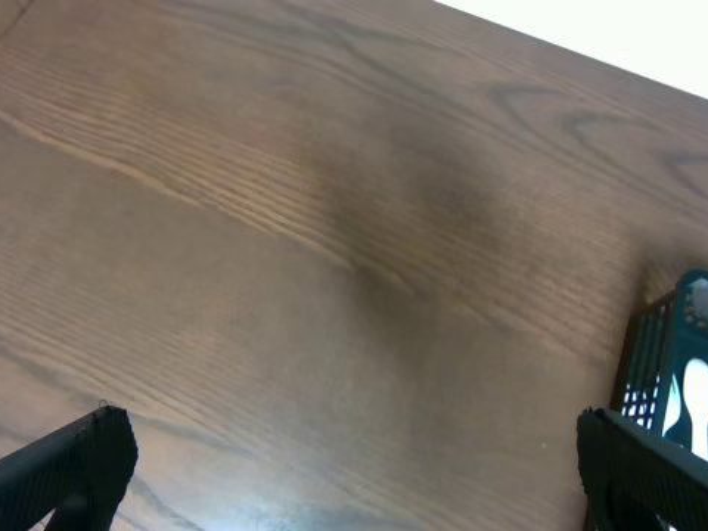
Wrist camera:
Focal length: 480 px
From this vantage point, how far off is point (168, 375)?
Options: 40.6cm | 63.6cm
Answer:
40.6cm
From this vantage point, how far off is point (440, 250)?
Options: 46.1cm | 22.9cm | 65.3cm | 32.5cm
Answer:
46.1cm
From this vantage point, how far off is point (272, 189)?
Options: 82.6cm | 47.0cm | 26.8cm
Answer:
47.0cm
